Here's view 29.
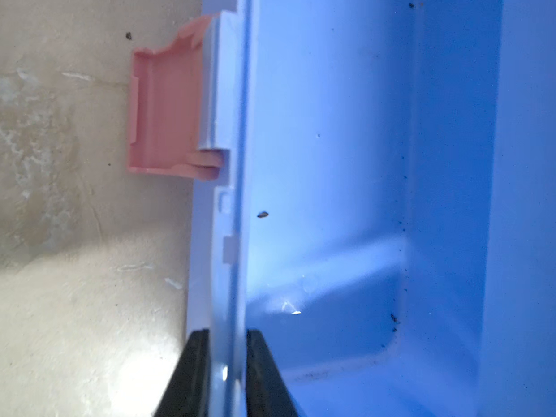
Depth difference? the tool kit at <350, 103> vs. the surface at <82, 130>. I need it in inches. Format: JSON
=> {"result_in": 2.2}
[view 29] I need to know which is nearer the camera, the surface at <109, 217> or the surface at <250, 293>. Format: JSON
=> {"result": "surface at <109, 217>"}
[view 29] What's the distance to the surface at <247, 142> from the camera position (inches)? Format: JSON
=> {"result_in": 3.0}
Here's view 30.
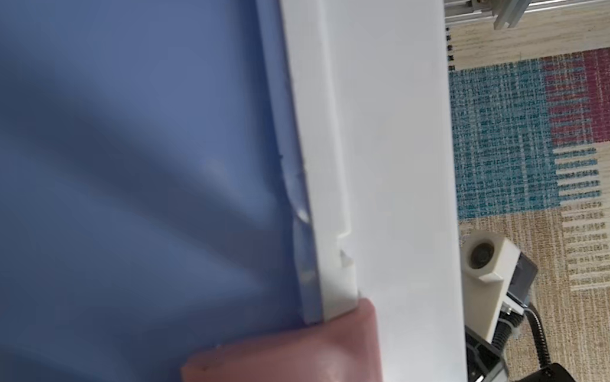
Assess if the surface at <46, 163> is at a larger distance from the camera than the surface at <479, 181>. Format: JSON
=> {"result": false}
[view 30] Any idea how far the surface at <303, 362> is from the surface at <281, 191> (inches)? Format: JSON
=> {"result_in": 1.4}
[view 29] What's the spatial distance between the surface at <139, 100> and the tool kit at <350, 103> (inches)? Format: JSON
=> {"result_in": 4.5}
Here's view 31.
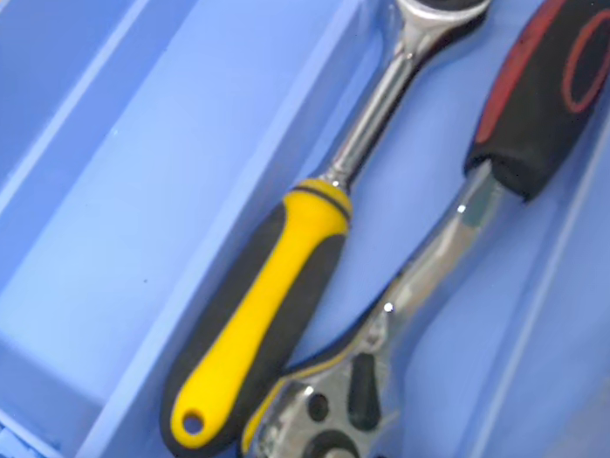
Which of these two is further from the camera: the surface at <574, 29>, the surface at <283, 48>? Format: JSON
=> {"result": "surface at <283, 48>"}
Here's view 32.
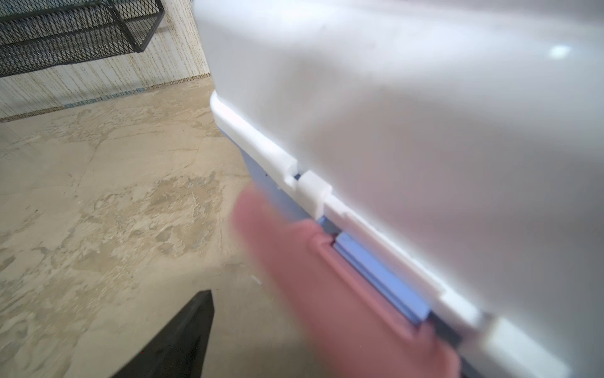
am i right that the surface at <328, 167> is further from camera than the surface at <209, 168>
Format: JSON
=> {"result": false}
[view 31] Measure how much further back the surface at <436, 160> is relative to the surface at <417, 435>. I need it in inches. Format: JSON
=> {"result_in": 1.3}
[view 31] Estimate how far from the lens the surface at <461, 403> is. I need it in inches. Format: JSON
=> {"result_in": 5.3}
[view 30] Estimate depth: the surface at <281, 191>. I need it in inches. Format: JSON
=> {"result_in": 3.6}
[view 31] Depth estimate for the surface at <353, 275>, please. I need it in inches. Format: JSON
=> {"result_in": 5.9}
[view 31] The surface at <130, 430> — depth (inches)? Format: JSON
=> {"result_in": 4.7}
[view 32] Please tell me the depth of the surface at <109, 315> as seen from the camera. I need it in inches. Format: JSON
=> {"result_in": 5.6}
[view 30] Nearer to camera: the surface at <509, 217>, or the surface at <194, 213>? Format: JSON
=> {"result": "surface at <194, 213>"}
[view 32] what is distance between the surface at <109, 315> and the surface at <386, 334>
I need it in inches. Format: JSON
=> {"result_in": 6.8}
